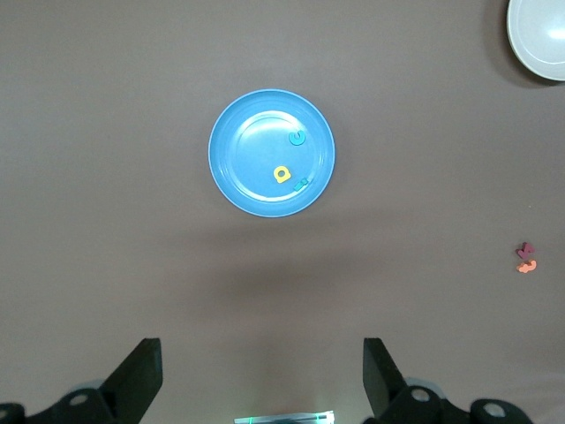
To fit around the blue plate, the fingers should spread 196 millimeters.
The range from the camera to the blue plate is 550 millimeters.
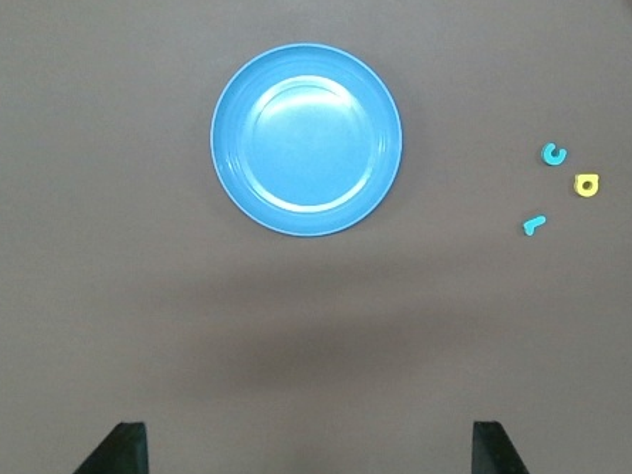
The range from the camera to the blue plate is 587 millimeters.
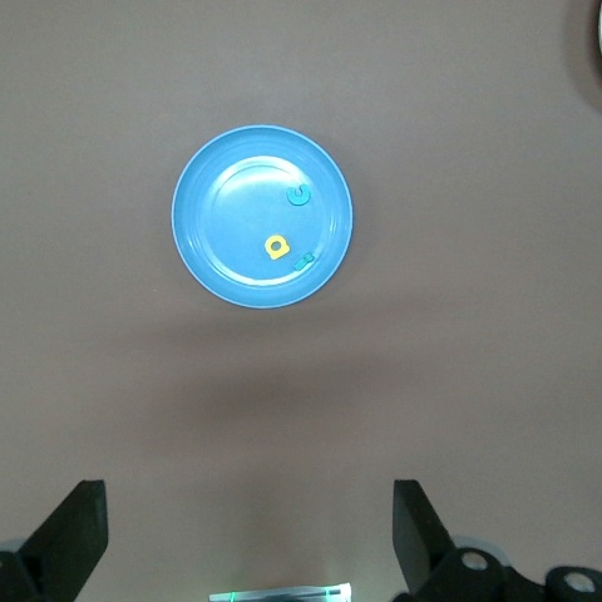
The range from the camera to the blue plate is 547 millimeters.
